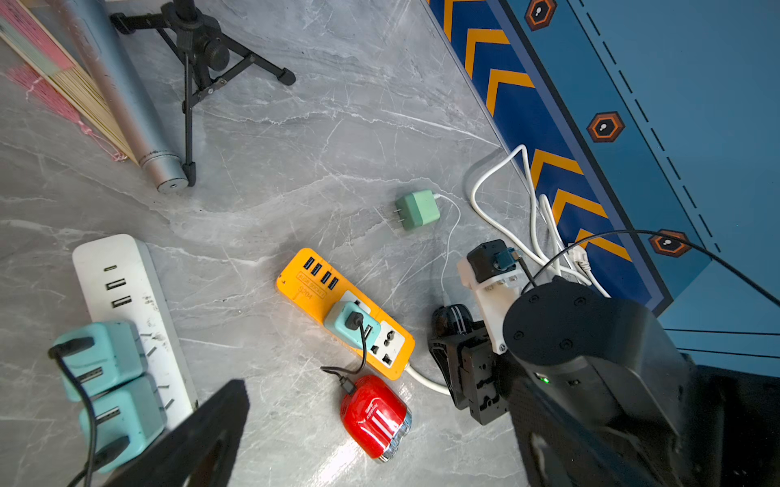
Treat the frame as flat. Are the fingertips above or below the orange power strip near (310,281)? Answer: Below.
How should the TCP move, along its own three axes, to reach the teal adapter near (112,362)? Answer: Left 17.1 centimetres; down 5.6 centimetres; forward 5.9 centimetres.
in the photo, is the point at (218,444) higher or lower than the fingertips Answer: Lower.
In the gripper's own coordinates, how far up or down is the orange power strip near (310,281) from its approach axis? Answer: Down 7.0 centimetres.
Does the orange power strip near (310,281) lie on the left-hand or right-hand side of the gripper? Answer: Left.
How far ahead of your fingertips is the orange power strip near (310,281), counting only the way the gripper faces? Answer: 16.3 centimetres.
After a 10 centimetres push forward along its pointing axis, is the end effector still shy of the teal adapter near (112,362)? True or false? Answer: False.
